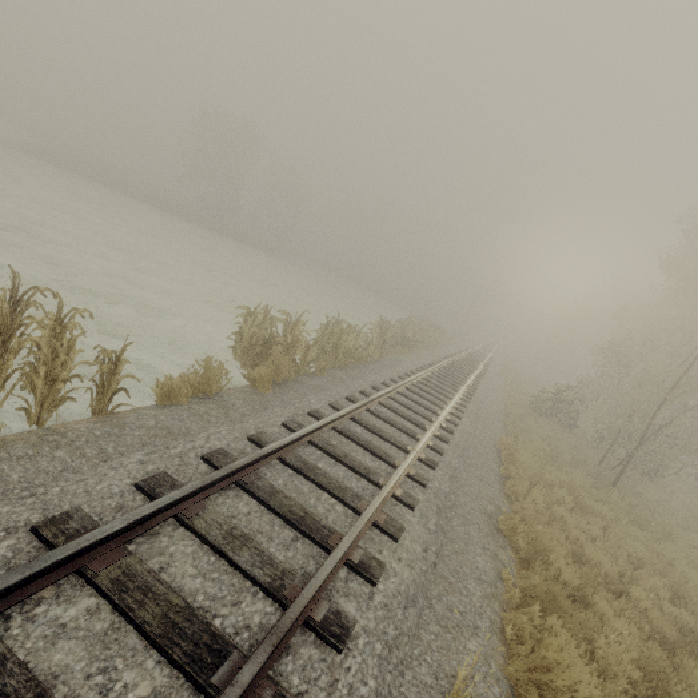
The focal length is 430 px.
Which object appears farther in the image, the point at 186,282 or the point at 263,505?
the point at 186,282

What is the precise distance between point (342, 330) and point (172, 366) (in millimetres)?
5349

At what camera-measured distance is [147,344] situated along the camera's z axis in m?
10.2

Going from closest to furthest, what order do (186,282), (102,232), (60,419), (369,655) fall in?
(369,655), (60,419), (186,282), (102,232)

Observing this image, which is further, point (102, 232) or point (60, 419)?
point (102, 232)

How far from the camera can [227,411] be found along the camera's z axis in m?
7.09

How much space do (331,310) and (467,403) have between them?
52.0 feet

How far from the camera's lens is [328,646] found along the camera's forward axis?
3.67 m

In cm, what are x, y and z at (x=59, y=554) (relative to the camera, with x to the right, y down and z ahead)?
(-205, 145, 309)

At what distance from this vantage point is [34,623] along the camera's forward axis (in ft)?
9.33

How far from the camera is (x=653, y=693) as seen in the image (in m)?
5.74

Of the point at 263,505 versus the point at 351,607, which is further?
the point at 263,505

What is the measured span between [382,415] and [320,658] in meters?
6.41

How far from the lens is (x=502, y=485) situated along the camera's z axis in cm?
1031

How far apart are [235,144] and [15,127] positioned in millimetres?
33215

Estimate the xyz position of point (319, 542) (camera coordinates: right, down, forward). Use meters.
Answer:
(-0.32, 2.12, 4.76)

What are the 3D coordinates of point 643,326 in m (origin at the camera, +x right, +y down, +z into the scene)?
(19.96, -1.56, 28.65)

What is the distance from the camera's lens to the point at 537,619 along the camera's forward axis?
5.50m

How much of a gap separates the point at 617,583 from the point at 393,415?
5339 mm

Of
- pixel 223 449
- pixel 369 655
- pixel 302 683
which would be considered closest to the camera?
pixel 302 683

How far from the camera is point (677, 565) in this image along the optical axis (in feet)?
33.8

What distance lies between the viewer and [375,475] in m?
6.85
